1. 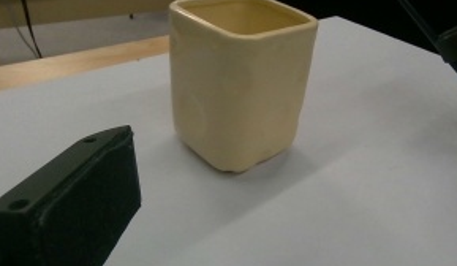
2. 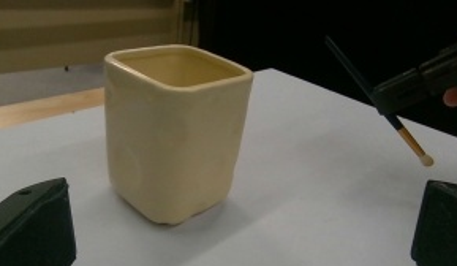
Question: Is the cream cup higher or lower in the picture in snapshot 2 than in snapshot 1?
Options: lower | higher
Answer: lower

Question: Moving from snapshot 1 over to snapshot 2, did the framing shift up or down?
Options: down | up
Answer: up

